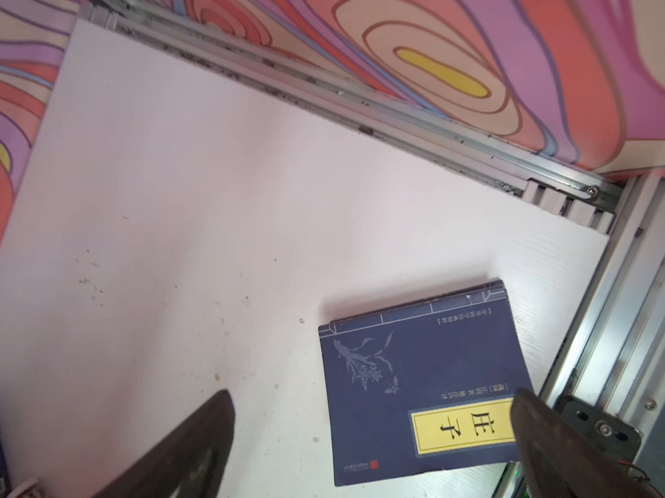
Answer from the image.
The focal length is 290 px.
To center the gripper's aim on the yellow label at pixel 474,424, which vertical direction in the camera picture? Down
how much further does the gripper need to advance to be level with the yellow label at pixel 474,424
No need to be exact. Roughly 10 centimeters
